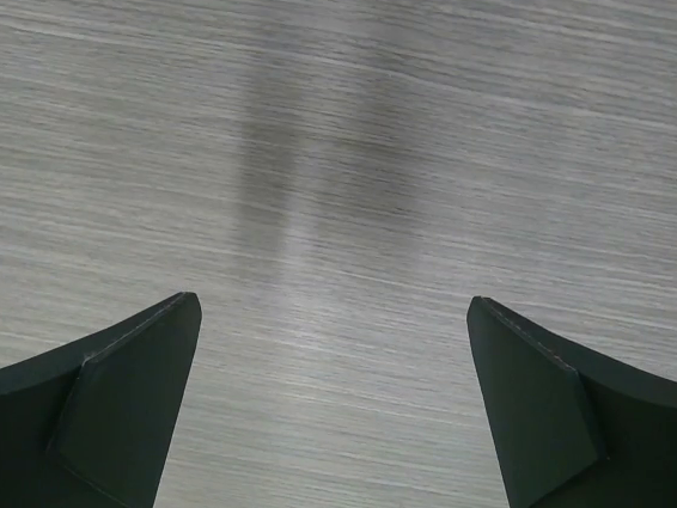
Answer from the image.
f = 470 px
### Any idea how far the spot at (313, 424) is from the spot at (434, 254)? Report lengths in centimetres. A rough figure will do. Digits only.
12

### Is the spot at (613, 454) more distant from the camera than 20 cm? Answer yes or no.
no

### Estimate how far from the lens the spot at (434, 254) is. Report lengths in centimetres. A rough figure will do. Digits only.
23

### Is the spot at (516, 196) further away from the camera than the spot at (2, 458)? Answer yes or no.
yes

